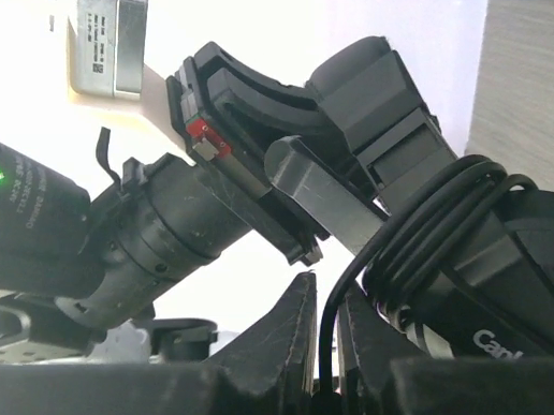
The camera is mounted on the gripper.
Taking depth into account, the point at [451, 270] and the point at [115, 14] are 135 millimeters apart.
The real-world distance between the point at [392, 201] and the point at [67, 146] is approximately 622 millimeters.
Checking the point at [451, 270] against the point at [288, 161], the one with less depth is the point at [451, 270].
